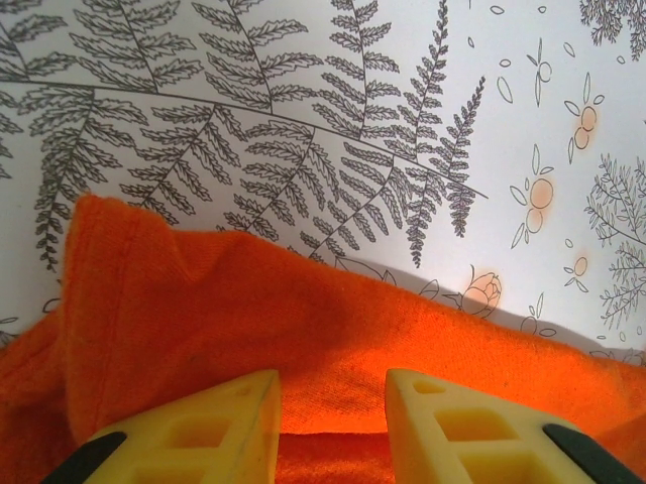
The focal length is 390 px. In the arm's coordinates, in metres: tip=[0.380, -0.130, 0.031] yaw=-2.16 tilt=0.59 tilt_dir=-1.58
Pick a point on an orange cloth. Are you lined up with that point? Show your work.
Orange cloth: pixel (169, 313)
Where the gripper would land: (324, 378)
Gap right in the image ≈ -0.034 m
Gap up in the image ≈ 0.023 m
Image right, in the arm's axes = (cos(yaw), sin(yaw)) = (cos(-2.16), sin(-2.16)) = (-0.556, -0.831)
Image up, in the arm's axes = (-sin(yaw), cos(yaw)) = (0.831, -0.556)
Move = gap right * image right + gap up * image up = -0.034 * (-0.556, -0.831) + 0.023 * (0.831, -0.556) = (0.038, 0.015) m
Goal = tip + move = (0.380, -0.130) + (0.038, 0.015) = (0.418, -0.115) m
Distance to move = sqrt(0.038^2 + 0.015^2) = 0.041 m
Lined up (within 0.02 m)? 0.041 >= 0.02, so no
